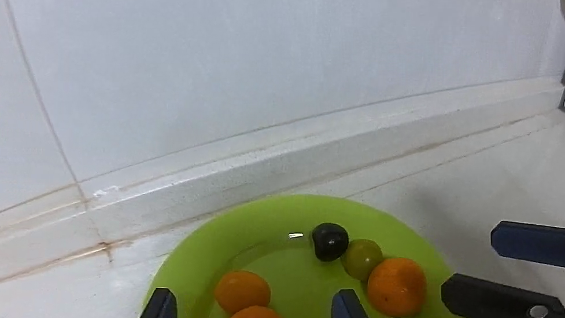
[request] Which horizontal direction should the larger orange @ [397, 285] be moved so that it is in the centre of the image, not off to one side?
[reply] left
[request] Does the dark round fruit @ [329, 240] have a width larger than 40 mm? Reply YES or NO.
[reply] NO
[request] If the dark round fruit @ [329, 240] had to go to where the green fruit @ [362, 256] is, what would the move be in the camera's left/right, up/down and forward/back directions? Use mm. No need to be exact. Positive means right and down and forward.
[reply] 22, 11, -12
